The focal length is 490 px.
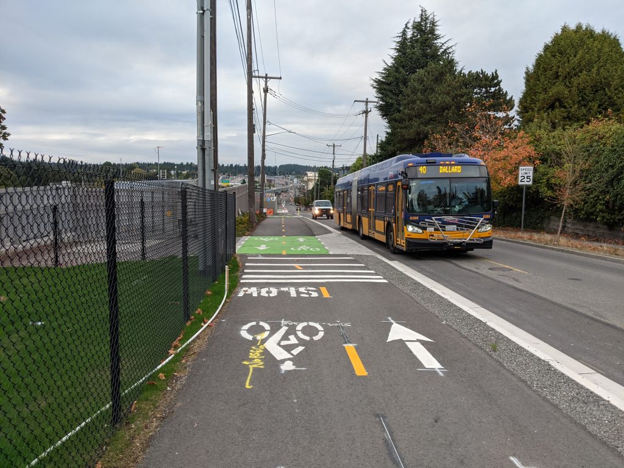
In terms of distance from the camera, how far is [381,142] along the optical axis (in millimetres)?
51625

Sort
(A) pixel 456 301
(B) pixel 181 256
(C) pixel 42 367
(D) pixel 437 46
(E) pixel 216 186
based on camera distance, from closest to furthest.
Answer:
(C) pixel 42 367
(B) pixel 181 256
(A) pixel 456 301
(E) pixel 216 186
(D) pixel 437 46

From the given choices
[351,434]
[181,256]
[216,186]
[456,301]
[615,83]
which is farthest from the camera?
[615,83]

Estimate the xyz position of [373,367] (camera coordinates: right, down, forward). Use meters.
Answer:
(0.71, 1.54, 5.65)

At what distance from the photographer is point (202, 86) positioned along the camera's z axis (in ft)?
38.1

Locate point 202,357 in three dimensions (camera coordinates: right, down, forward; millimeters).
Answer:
(-1353, 1526, 6031)

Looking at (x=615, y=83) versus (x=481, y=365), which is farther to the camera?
(x=615, y=83)

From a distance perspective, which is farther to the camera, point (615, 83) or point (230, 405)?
point (615, 83)

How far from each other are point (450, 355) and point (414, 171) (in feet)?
32.5

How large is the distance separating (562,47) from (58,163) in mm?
44423

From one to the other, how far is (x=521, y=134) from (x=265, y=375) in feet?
85.4

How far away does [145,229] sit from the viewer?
199 inches

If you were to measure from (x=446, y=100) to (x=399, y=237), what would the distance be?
29.9 metres

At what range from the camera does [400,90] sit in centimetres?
5009

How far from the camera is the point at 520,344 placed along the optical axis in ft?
21.3

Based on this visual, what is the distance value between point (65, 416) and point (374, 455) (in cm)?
243

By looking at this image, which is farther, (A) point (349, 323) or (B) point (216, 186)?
(B) point (216, 186)

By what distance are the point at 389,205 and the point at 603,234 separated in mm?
12122

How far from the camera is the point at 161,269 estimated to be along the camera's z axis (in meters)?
6.00

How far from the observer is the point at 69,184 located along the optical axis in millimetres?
3092

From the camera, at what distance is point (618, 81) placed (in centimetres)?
3453

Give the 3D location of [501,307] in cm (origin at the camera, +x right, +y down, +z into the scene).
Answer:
(340, 132, 877)

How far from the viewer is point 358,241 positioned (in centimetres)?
2200
